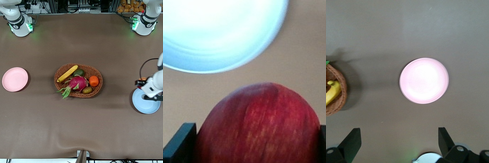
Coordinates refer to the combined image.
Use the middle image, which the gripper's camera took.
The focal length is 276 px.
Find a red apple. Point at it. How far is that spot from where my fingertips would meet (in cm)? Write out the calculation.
Where the fingertips would meet: at (257, 145), depth: about 16.4 cm
Red apple: at (259, 142), depth: about 12.4 cm
Ahead = object depth - fingertip depth = 12.4 - 16.4 = -4.0 cm
Right of the fingertips: about 0.3 cm
Down from the fingertips: about -1.7 cm
Distance = sqrt(ahead^2 + right^2 + down^2) = sqrt((-4.0)^2 + 0.3^2 + (-1.7)^2) = 4.4 cm
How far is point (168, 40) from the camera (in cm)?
32.6
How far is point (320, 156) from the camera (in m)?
0.142
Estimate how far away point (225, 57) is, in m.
0.330
